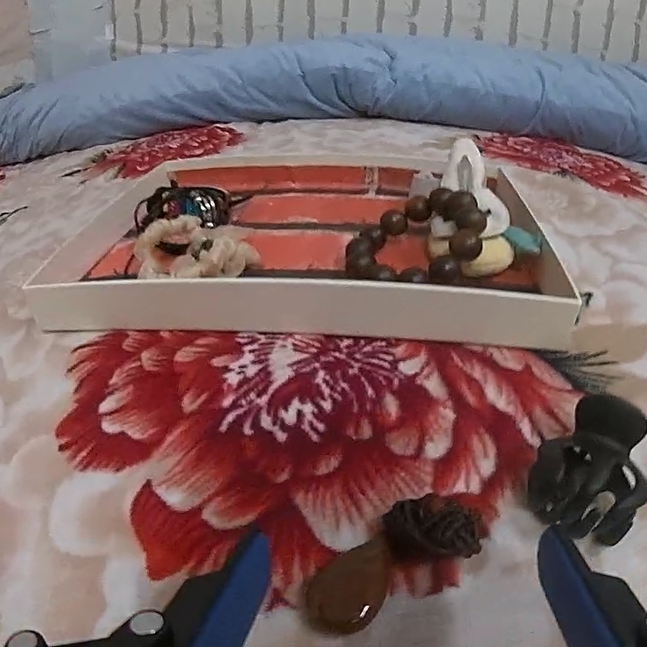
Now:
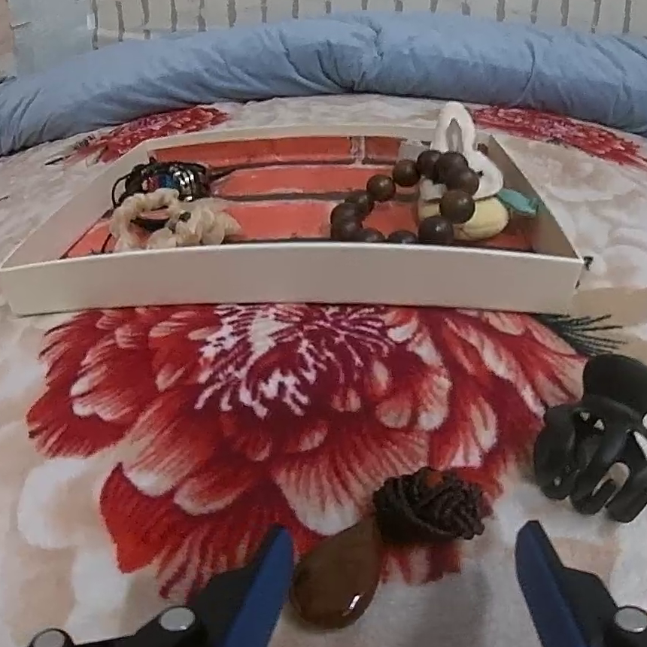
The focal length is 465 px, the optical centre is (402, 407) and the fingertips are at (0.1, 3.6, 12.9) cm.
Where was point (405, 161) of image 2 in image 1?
[418, 197]
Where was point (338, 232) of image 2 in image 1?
[353, 266]
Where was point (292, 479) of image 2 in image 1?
[309, 500]
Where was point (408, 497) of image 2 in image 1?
[415, 519]
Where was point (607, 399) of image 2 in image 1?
[595, 435]
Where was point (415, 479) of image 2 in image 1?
[421, 503]
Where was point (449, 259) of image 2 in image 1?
[456, 298]
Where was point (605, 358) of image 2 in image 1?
[595, 397]
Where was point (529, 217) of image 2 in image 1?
[533, 255]
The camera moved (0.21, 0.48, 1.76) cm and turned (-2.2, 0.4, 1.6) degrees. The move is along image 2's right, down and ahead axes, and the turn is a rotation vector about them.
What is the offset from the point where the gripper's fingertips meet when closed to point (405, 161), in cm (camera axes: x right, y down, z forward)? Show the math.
Same point in image 1: (418, 197)
Lens distortion: too large to triangulate
Estimated depth ≈ 27.1 cm
Right of the camera ≈ 0.2 cm
Down from the camera ≈ -15.9 cm
From the fingertips = (right, down, depth) - fingertips = (0.2, -15.9, 27.1) - (0.1, 3.6, 12.9) = (0.1, -19.5, 14.2) cm
Between the fingers? no
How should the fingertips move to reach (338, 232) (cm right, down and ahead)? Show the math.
Same point in image 1: (353, 266)
Lens distortion: too large to triangulate
Estimated depth ≈ 24.8 cm
Right of the camera ≈ -3.6 cm
Down from the camera ≈ -9.9 cm
From the fingertips = (right, down, depth) - fingertips = (-3.6, -9.9, 24.8) - (0.1, 3.6, 12.9) = (-3.7, -13.5, 11.9) cm
Between the fingers? no
